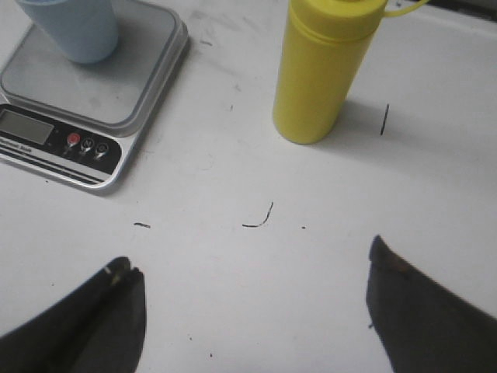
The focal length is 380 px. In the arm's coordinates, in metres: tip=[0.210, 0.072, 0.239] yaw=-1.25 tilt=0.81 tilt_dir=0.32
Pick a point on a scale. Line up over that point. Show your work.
Scale: pixel (74, 118)
Going straight down, the gripper lands at: (254, 334)
Gap right in the image ≈ -0.160 m
Gap up in the image ≈ 0.181 m
Image right, in the arm's axes = (cos(yaw), sin(yaw)) = (cos(-1.25), sin(-1.25)) = (0.315, -0.949)
Image up, in the arm's axes = (-sin(yaw), cos(yaw)) = (0.949, 0.315)
Move = gap right × image right + gap up × image up = -0.160 × (0.315, -0.949) + 0.181 × (0.949, 0.315) = (0.121, 0.209) m
Target = tip + move = (0.210, 0.072) + (0.121, 0.209) = (0.331, 0.281) m
Distance to move = √(0.121² + 0.209²) = 0.241 m
Already lined up (within 0.02 m)? 0.241 ≥ 0.02, so no
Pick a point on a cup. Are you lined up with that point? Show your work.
Cup: pixel (81, 26)
Going straight down, the gripper lands at: (254, 334)
Gap right in the image ≈ -0.137 m
Gap up in the image ≈ 0.227 m
Image right, in the arm's axes = (cos(yaw), sin(yaw)) = (cos(-1.25), sin(-1.25)) = (0.315, -0.949)
Image up, in the arm's axes = (-sin(yaw), cos(yaw)) = (0.949, 0.315)
Move = gap right × image right + gap up × image up = -0.137 × (0.315, -0.949) + 0.227 × (0.949, 0.315) = (0.172, 0.202) m
Target = tip + move = (0.210, 0.072) + (0.172, 0.202) = (0.382, 0.274) m
Distance to move = √(0.172² + 0.202²) = 0.265 m
Lined up (within 0.02 m)? 0.265 ≥ 0.02, so no
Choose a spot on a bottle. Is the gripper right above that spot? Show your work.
Bottle: pixel (328, 33)
Going straight down, the gripper lands at: (254, 334)
Gap right in the image ≈ 0.049 m
Gap up in the image ≈ 0.165 m
Image right, in the arm's axes = (cos(yaw), sin(yaw)) = (cos(-1.25), sin(-1.25)) = (0.315, -0.949)
Image up, in the arm's axes = (-sin(yaw), cos(yaw)) = (0.949, 0.315)
Move = gap right × image right + gap up × image up = 0.049 × (0.315, -0.949) + 0.165 × (0.949, 0.315) = (0.172, 0.005) m
Target = tip + move = (0.210, 0.072) + (0.172, 0.005) = (0.382, 0.077) m
Distance to move = √(0.172² + 0.005²) = 0.172 m
Lined up (within 0.02 m)? 0.172 ≥ 0.02, so no
